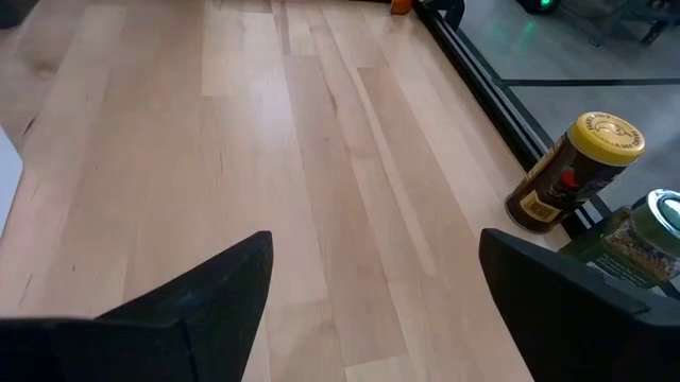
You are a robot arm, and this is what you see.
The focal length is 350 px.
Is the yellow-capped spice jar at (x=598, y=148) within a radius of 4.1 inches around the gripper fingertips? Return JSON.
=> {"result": false}
